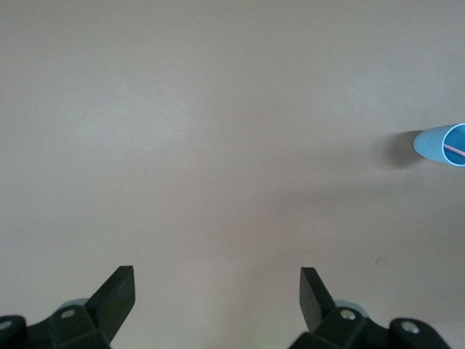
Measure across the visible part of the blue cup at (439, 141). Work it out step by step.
True span ≈ 6.5 cm
Edges: (439, 126), (439, 161)
Apparent span = 161 - 126 = 35 px
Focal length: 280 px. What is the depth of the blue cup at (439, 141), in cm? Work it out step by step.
Distance = focal length · true span / apparent span = 280 · 6.5 / 35 = 52.0 cm
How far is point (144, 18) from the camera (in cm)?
56.5
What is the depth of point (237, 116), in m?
0.59
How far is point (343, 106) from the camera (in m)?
0.59
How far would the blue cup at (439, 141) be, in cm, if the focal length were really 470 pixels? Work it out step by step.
Distance = focal length · true span / apparent span = 470 · 6.5 / 35 = 87.3 cm
